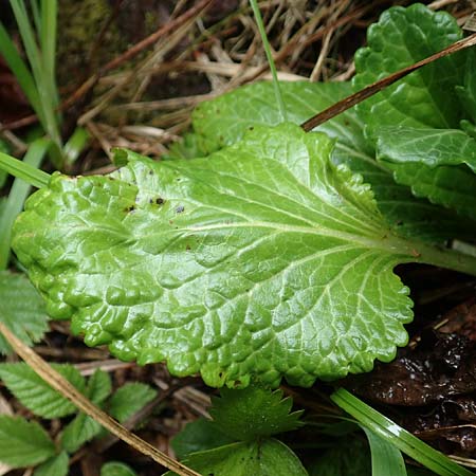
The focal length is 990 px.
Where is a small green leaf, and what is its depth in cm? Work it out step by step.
Position in the image: (418, 86)
Edges: (408, 126), (415, 4)
Size in the image = sqrt((415 - 408)^2 + (126 - 4)^2) = 122 px
Actual size: about 3.6 cm
Distance = focal length * actual size / size in the image = 990 * 3.6 / 122 = 29.2 cm
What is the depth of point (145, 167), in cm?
26.7
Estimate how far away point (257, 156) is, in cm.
28.5
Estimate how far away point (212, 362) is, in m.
0.26
